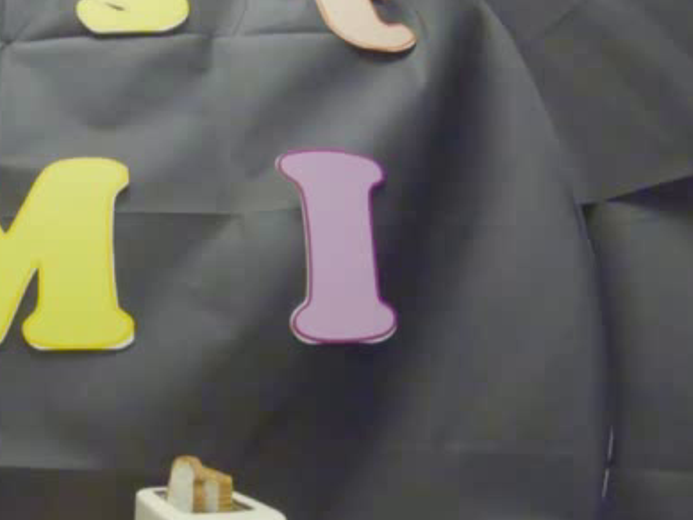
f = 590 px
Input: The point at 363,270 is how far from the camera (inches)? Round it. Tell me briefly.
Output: In this image, the depth of the point at 363,270 is roughly 32 in.
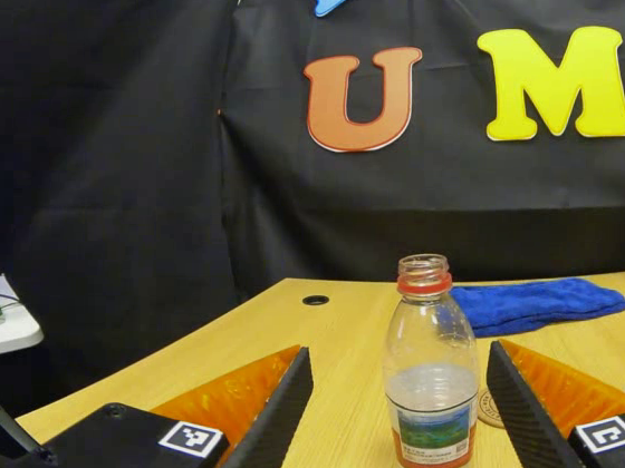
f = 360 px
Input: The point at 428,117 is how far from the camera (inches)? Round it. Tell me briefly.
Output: In this image, the depth of the point at 428,117 is roughly 27 in.
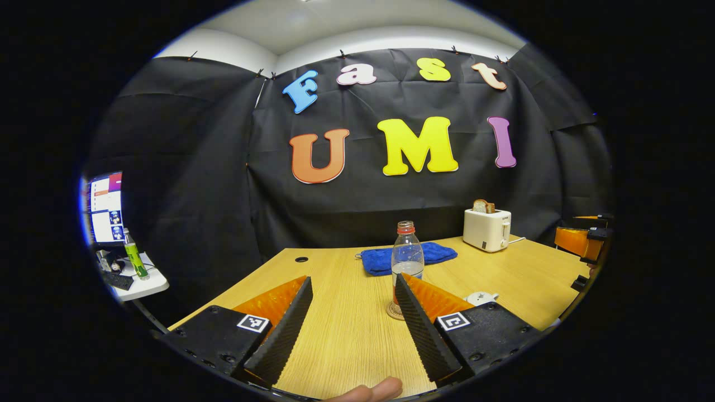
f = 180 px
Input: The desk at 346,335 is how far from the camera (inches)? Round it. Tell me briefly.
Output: In this image, the depth of the desk at 346,335 is roughly 9 in.
